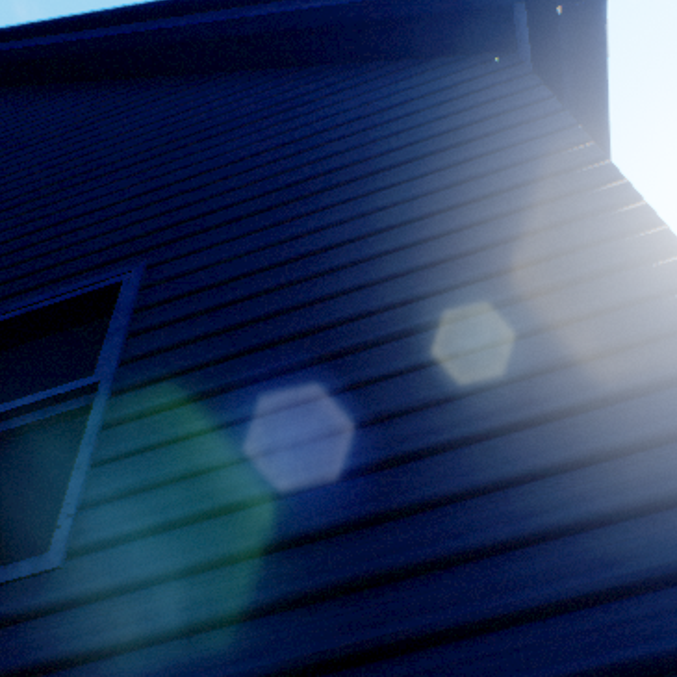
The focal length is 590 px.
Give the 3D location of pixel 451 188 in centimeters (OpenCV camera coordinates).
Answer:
(50, -64, 256)

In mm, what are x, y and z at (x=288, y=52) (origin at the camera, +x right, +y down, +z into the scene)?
(-313, -1949, 4314)

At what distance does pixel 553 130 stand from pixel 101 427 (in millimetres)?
2223

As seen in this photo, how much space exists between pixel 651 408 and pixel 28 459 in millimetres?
11817

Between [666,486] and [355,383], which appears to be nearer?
[666,486]

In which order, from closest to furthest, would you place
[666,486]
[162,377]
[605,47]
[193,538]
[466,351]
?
1. [666,486]
2. [193,538]
3. [466,351]
4. [162,377]
5. [605,47]

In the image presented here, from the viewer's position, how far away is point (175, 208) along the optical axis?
10.9 feet

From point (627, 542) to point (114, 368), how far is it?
194 centimetres

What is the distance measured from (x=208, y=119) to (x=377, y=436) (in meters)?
3.14

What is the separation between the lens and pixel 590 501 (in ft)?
4.41

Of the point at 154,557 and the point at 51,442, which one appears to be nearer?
the point at 154,557

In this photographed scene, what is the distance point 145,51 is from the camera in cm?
519

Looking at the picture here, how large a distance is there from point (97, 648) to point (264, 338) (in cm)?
112

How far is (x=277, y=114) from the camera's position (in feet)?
12.6

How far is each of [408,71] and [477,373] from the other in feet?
8.30

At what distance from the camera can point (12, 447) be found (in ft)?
37.0

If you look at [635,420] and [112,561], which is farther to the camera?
[112,561]

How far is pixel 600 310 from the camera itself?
1769 millimetres

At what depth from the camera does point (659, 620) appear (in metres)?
1.11

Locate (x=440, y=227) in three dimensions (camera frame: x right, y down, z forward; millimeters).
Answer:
(420, -438, 2380)

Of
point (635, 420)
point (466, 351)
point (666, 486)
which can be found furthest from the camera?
point (466, 351)

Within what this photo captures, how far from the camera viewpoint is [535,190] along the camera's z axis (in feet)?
7.68

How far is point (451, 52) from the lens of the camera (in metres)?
3.58
